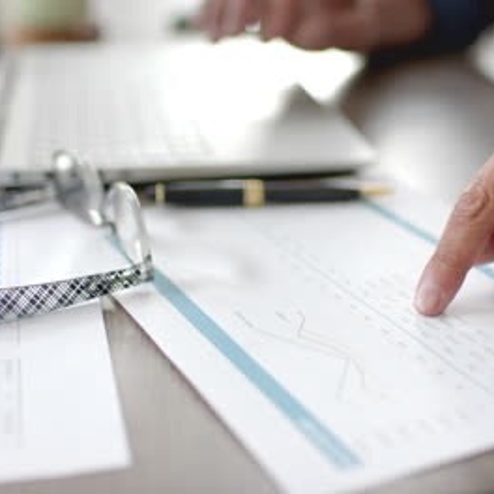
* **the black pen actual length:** 13.0 cm
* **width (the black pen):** 1.4 cm
